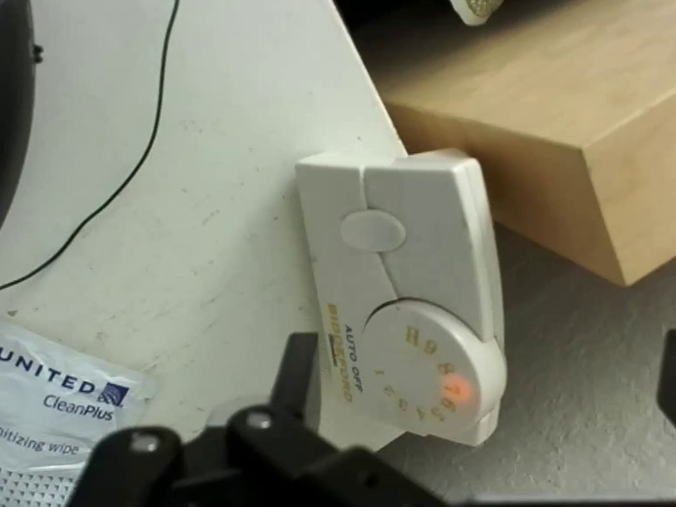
How far away does the spot at column 496, row 46 sit from the point where this was shot in metres? Answer in JSON.

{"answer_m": 0.308}

Identify whichever of the spot at column 644, row 486 and the headboard at pixel column 554, row 191 lies farther from the camera. Answer in JSON.

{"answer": "spot at column 644, row 486"}

Say how far the spot at column 512, row 154 is from the headboard at pixel column 554, row 191. I need it in metres. Answer in JSON.

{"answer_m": 0.023}

At what distance from the camera does the spot at column 228, row 475 appear in metres? Answer in JSON.

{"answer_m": 0.112}

Find which of the spot at column 559, row 80 and the spot at column 317, row 467 lies farther from the camera. Answer in JSON.

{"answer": "spot at column 559, row 80"}

How far away does the spot at column 512, row 154 sit from the point where this was shot in metres? Answer in JSON.

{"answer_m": 0.221}

Compute the norm of the vector from the spot at column 228, row 475 to the spot at column 317, row 467. I need it in metres. Answer in JSON.

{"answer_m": 0.024}

How far does the spot at column 506, row 473 lie from the point of view of this shot in metres? Answer in JSON.

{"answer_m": 0.309}

